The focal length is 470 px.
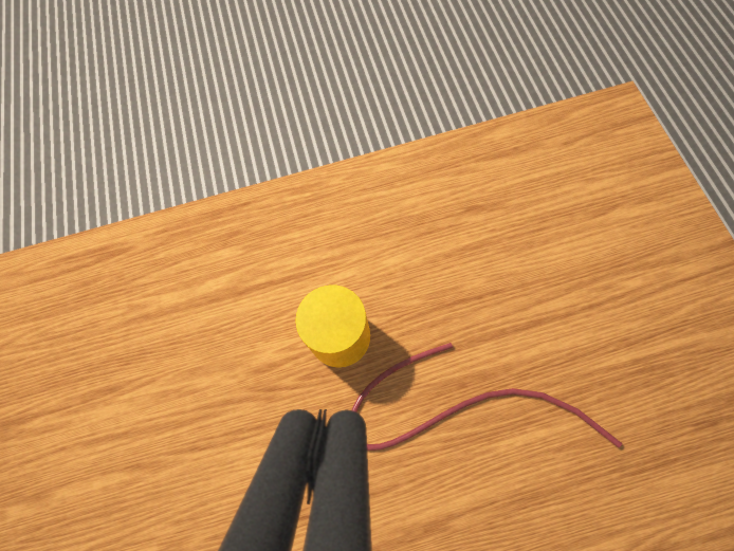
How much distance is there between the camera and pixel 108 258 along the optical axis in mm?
493

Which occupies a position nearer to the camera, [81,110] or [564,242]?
[564,242]

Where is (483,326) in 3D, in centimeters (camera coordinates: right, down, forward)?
(11.0, 4.8, 44.2)

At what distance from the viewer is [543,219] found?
0.48m

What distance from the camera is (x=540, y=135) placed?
0.51 meters

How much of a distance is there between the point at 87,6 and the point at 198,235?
59.90 inches

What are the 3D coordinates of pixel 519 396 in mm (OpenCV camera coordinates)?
(136, 107, 418)

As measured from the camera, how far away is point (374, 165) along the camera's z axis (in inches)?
20.19

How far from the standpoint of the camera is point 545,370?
16.71 inches

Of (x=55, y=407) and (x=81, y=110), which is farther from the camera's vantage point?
(x=81, y=110)

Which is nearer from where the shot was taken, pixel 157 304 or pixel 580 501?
pixel 580 501

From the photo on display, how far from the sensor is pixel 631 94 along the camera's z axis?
52.5cm

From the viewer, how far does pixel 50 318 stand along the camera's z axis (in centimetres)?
47.3

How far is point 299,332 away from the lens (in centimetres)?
38.4

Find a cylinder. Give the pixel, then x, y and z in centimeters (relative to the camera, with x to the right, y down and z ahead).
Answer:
[333,325], at (-2.7, 4.1, 38.5)

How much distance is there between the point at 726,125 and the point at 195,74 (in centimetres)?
147.3

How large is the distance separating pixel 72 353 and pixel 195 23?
1361mm

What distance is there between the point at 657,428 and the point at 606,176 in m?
0.25
